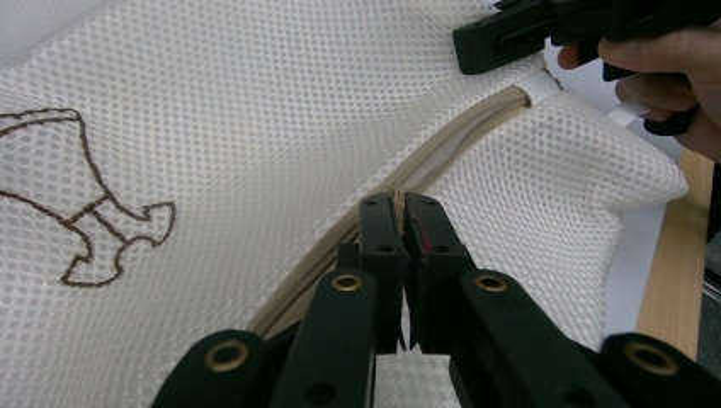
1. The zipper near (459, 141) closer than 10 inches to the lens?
yes
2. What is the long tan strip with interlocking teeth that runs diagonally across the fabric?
A zipper
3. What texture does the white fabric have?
A honeycomb-like mesh
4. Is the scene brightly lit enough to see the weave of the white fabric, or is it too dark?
Bright enough to see it
